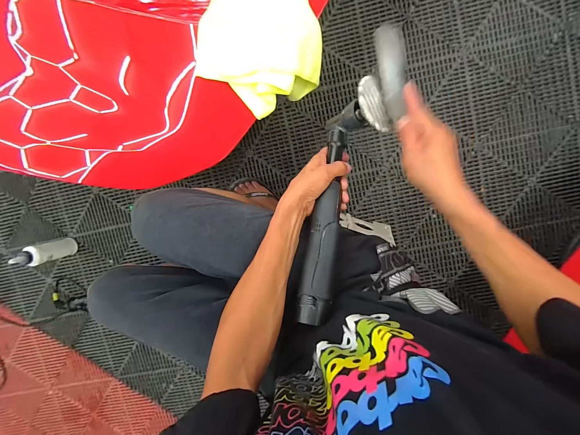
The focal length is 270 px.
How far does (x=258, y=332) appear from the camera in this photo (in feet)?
1.177

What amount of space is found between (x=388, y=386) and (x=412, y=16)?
997 mm

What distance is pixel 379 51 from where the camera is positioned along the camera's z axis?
407 millimetres

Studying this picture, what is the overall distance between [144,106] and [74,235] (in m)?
1.275

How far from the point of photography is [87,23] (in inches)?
54.37

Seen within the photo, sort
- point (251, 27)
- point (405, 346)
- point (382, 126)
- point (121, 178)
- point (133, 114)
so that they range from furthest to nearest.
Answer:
point (133, 114)
point (121, 178)
point (251, 27)
point (382, 126)
point (405, 346)

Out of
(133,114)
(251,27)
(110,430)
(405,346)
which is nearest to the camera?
(405,346)

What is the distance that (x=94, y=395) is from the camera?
109.3 cm

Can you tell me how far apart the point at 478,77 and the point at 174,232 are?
3.140 feet

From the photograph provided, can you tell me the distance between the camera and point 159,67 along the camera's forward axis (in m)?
1.769

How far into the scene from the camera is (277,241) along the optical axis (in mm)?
403

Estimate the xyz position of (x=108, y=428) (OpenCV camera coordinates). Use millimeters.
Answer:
(-743, 865, 1124)

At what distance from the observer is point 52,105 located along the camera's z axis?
5.307 feet

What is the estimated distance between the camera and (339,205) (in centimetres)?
44.0

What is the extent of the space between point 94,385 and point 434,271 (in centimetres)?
135.7

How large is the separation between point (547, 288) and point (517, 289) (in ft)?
0.084

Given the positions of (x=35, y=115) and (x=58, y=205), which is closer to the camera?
(x=58, y=205)

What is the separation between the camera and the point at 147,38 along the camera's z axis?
1.599 metres

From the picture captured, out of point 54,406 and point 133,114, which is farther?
point 133,114

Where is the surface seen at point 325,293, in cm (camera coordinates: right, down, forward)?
(5.2, 11.1, 39.8)

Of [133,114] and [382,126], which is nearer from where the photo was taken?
[382,126]

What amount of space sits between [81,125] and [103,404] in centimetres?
160.8

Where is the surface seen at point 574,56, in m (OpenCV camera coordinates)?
(0.829, -0.470, 0.797)
